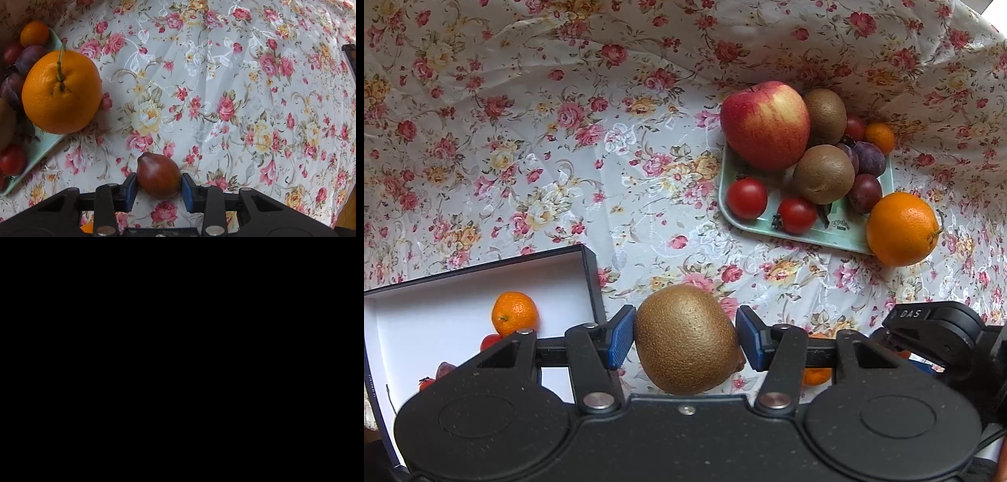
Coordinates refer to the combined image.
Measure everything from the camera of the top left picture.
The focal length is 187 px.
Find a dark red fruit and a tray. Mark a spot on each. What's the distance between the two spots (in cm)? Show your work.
Dark red fruit: pixel (158, 176), depth ≈ 11.8 cm
Tray: pixel (39, 145), depth ≈ 16.1 cm
Gap across the image ≈ 12.4 cm
Depth gap = 16.1 - 11.8 = 4.3 cm
Total distance = √(gap across the image² + depth gap²) = √(12.4² + 4.3²) = 13.1 cm
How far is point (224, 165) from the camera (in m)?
0.16
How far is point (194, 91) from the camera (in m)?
0.17
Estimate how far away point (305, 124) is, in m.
0.17
